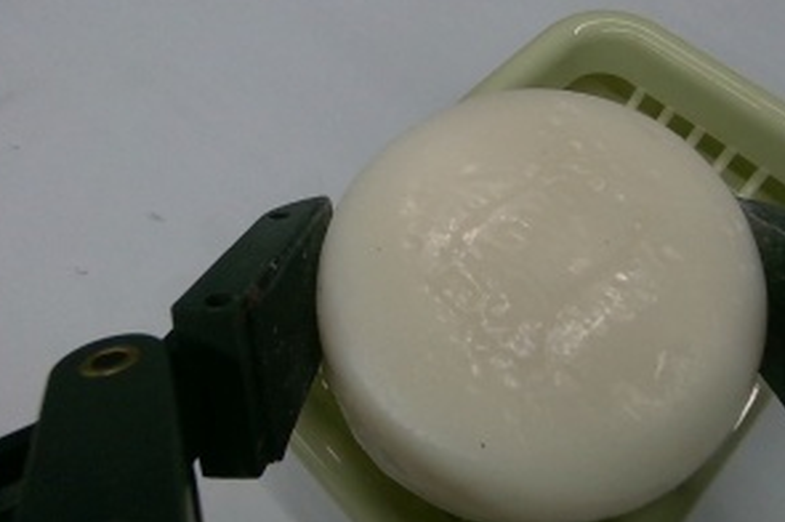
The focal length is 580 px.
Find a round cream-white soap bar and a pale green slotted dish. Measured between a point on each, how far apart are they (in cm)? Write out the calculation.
Round cream-white soap bar: at (541, 278), depth ~ 7.4 cm
Pale green slotted dish: at (605, 54), depth ~ 14.3 cm
Difference in the image plane ~ 5.3 cm
Depth difference = 14.3 - 7.4 = 6.9 cm
Distance = sqrt(difference in the image plane**2 + depth difference**2) = sqrt(5.3**2 + 6.9**2) = 8.7 cm
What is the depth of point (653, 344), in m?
0.070
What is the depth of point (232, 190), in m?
0.160
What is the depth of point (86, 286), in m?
0.148
